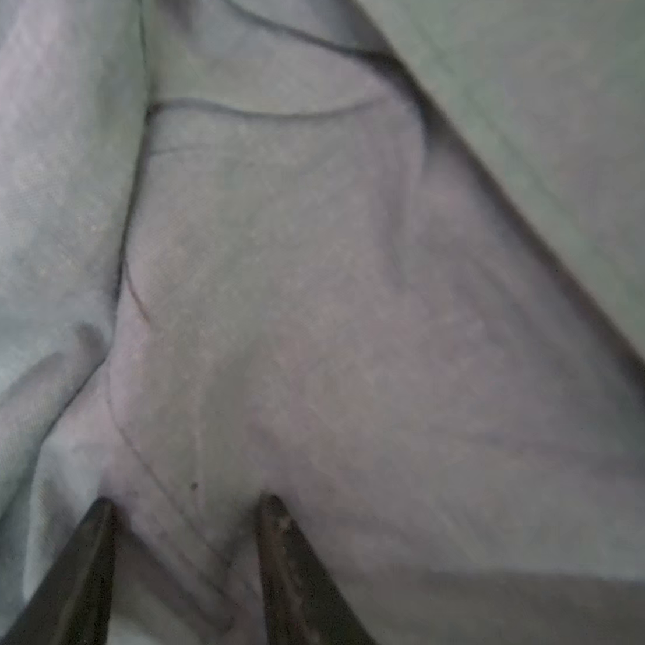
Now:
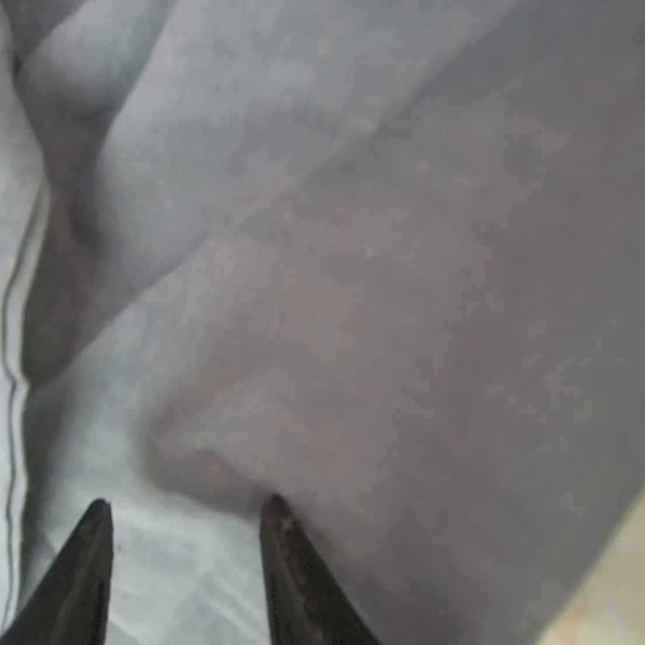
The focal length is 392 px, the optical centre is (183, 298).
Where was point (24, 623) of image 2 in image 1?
on the gripper
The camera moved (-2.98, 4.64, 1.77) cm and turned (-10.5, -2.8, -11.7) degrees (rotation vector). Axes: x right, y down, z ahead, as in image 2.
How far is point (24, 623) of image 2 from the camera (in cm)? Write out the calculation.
In image 1: it moves with the camera, so can't triangulate
Depth by eye ~ 6.0 cm
